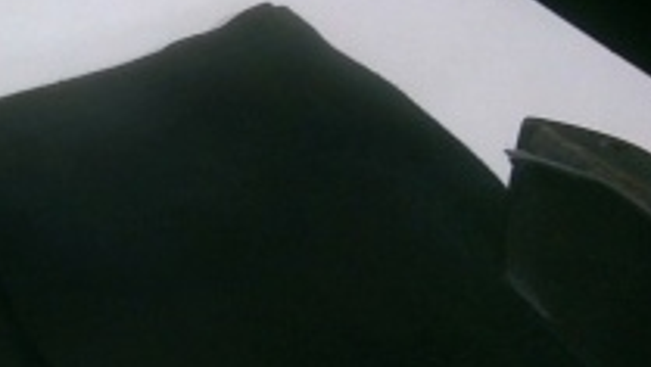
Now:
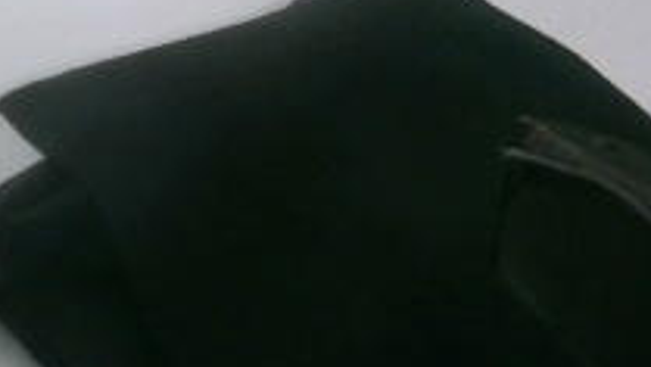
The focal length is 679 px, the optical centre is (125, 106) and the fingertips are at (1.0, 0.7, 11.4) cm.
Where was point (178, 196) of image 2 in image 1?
[43, 205]
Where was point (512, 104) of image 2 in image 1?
[339, 128]
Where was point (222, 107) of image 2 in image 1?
[83, 135]
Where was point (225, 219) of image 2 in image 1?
[82, 222]
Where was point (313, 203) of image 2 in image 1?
[157, 209]
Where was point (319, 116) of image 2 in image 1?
[166, 141]
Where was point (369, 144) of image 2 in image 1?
[208, 162]
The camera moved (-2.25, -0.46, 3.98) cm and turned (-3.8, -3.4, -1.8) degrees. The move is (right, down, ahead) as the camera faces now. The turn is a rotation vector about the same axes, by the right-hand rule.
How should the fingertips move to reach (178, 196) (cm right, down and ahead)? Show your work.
Same point in image 1: (43, 205)
Lens distortion: small
Without the rotation = (43, 205) rotated by (3.8, 3.4, 1.8) degrees = (82, 157)
Disparity in x = 82 − 178 = -96 px
Pixels from centre = 82 − 125 = -43 px
Depth = (focal length × move right − pixels from centre × move ahead) ÷ disparity = (679 × (-2.25) − (-43) × 3.98) ÷ (-96) = (-1527.75 − (-171.14)) ÷ (-96) = -1356.61 ÷ (-96) = 14.1 cm
Right of the camera = (x − centre x) × depth ÷ focal length = (178 − 125) × 14.1 ÷ 679 = 1.1 cm
Down from the camera = (y − centre y) × depth ÷ focal length = (196 − 106) × 14.1 ÷ 679 = 1.9 cm
Offset = (right, down, depth) − fingertips = (1.1, 1.9, 14.1) − (1.0, 0.7, 11.4) = (0.1, 1.2, 2.7) cm
Would closing now pinch that exact spot? no
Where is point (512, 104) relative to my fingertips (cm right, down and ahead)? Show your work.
Same point in image 1: (339, 128)
Lens distortion: small
Without the rotation = (339, 128) rotated by (3.8, 3.4, 1.8) degrees = (384, 90)
Disparity in x = 384 − 512 = -128 px
Pixels from centre = 384 − 125 = 259 px
Depth = (focal length × move right − pixels from centre × move ahead) ÷ disparity = (679 × (-2.25) − 259 × 3.98) ÷ (-128) = (-1527.75 − 1030.82) ÷ (-128) = -2558.57 ÷ (-128) = 20.0 cm
Right of the camera = (x − centre x) × depth ÷ focal length = (512 − 125) × 20.0 ÷ 679 = 11.4 cm
Down from the camera = (y − centre y) × depth ÷ focal length = (104 − 106) × 20.0 ÷ 679 = -0.1 cm
Offset = (right, down, depth) − fingertips = (11.4, -0.1, 20.0) − (1.0, 0.7, 11.4) = (10.4, -0.8, 8.6) cm
Would closing now pinch that exact spot? no
